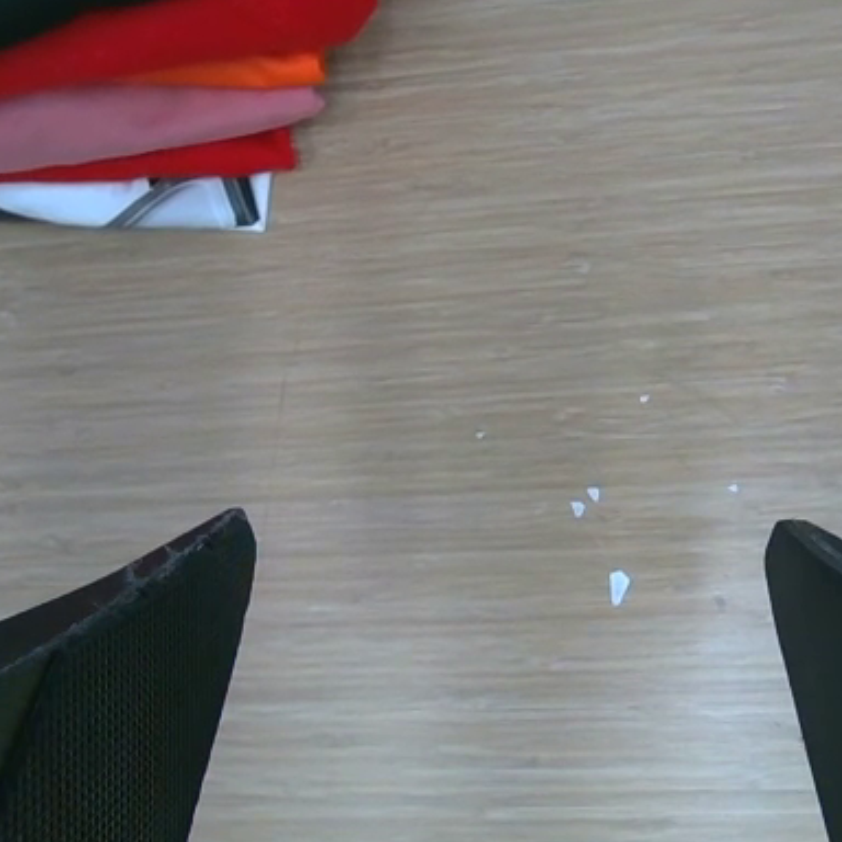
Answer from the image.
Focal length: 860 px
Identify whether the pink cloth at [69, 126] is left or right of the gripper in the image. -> left
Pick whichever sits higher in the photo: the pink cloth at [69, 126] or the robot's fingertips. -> the pink cloth at [69, 126]
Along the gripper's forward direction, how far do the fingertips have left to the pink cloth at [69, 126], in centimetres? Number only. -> 27.5
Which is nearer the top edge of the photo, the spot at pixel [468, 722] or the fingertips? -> the fingertips
